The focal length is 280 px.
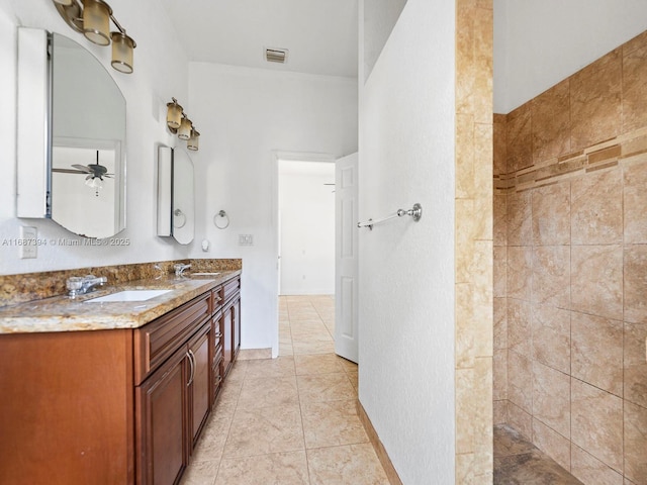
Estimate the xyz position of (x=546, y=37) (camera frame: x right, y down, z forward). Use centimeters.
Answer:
(115, -105, 145)

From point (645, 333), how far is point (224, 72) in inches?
138

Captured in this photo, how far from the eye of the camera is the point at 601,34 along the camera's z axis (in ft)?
3.95

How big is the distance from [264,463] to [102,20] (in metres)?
2.29

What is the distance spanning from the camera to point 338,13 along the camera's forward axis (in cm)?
221

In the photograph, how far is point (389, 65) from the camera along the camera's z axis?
134cm

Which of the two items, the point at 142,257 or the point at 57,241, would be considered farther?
the point at 142,257

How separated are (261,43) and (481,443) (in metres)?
3.13

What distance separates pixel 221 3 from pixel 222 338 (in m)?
2.52

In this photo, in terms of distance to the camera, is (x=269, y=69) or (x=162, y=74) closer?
(x=162, y=74)

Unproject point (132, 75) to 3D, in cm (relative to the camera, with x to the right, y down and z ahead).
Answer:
(-121, -107, 179)

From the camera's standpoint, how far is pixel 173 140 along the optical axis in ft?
8.17

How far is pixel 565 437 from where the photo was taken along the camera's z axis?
1.35 meters

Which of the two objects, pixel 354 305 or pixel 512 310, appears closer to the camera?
pixel 512 310

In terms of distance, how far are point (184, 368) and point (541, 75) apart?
2275 mm

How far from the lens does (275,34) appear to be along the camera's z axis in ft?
8.01

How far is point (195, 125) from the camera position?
9.19 feet

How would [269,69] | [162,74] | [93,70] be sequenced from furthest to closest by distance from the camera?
[269,69], [162,74], [93,70]

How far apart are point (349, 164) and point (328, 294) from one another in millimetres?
3941

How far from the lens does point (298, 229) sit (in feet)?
20.7

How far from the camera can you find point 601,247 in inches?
47.4

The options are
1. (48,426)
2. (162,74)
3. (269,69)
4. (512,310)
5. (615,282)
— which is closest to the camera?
(48,426)

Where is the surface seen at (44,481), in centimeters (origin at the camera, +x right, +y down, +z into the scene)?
(-77, 66, 78)
